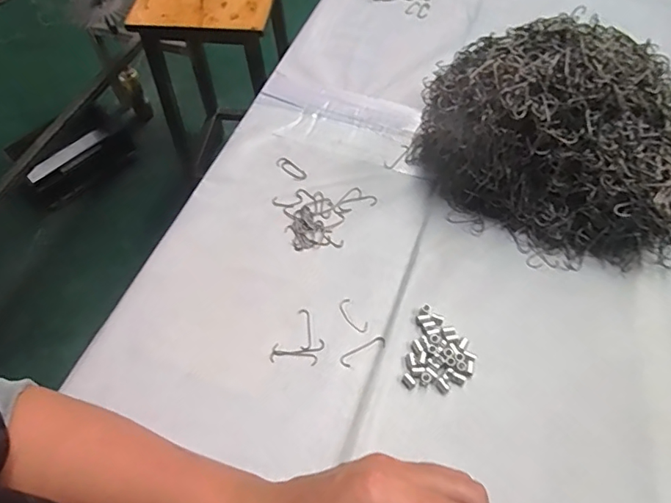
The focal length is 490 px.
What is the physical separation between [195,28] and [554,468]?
3.400ft

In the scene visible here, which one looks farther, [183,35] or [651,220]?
[183,35]

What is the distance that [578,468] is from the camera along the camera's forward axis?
1.346 feet

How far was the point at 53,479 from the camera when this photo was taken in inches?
9.93

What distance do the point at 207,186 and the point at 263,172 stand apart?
0.221ft

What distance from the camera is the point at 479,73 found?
47.6 centimetres

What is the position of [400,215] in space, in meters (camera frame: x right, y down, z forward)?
(0.070, -0.039, 0.538)

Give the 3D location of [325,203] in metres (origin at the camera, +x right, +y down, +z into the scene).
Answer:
(-0.012, -0.054, 0.545)

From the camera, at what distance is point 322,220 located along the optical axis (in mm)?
533

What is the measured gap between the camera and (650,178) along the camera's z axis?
1.516 feet

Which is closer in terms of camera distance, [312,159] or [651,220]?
[651,220]

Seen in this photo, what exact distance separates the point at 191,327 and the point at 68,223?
4.306 ft

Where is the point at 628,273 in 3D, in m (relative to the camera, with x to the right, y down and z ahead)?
(0.288, 0.022, 0.499)

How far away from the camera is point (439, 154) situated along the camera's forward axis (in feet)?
1.856

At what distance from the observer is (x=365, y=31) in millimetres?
724

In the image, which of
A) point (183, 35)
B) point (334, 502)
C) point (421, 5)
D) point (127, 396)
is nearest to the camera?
point (334, 502)

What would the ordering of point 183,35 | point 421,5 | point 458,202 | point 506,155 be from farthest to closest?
point 183,35, point 421,5, point 458,202, point 506,155

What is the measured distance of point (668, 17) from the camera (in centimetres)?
73.3

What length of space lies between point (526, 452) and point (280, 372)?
218 mm

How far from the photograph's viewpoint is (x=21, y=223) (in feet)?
4.976

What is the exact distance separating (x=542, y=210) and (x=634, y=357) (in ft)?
0.519

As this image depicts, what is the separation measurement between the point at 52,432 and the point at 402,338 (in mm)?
290
